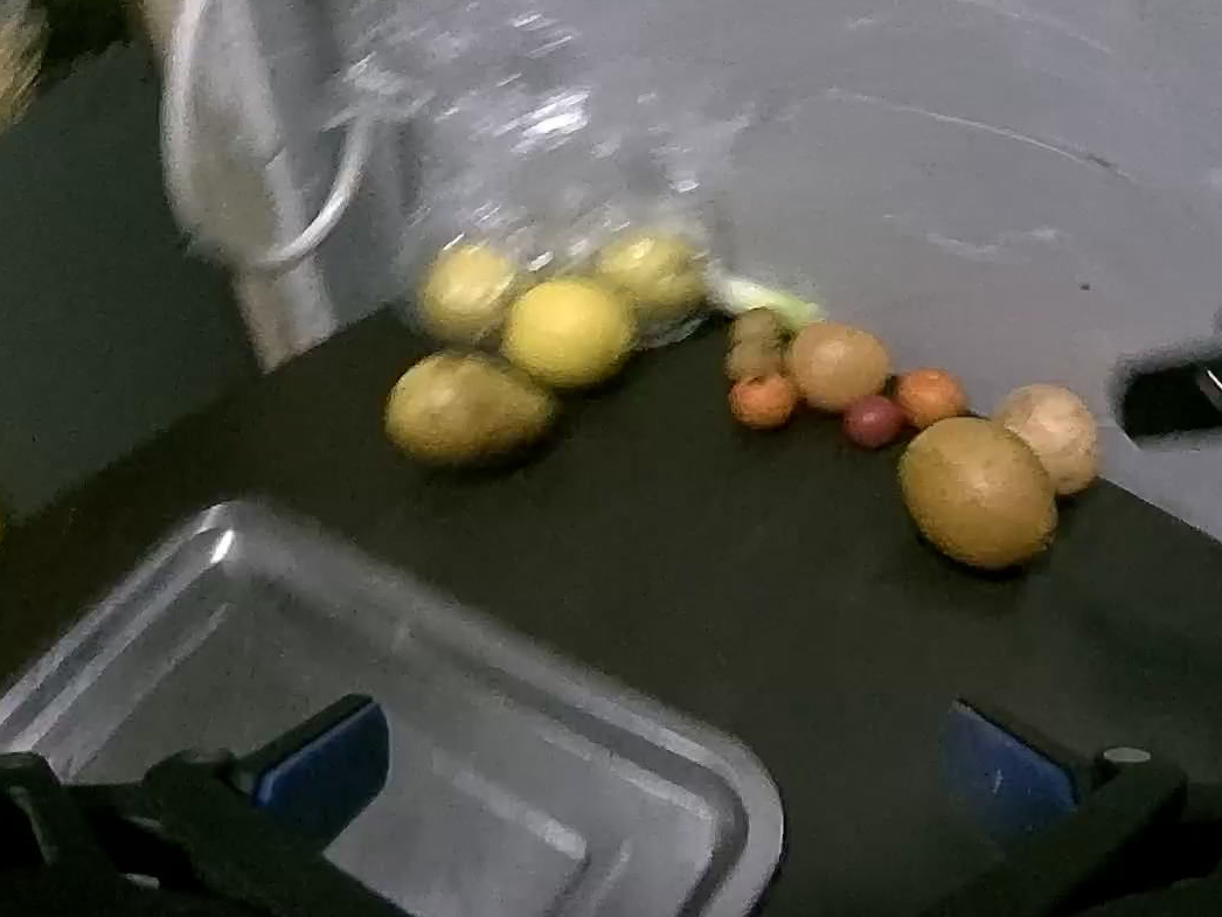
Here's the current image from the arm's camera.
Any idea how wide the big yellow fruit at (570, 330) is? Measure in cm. ~6.9 cm.
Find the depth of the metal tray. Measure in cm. ~30.4 cm.
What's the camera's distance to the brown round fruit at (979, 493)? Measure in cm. ~33.3 cm.
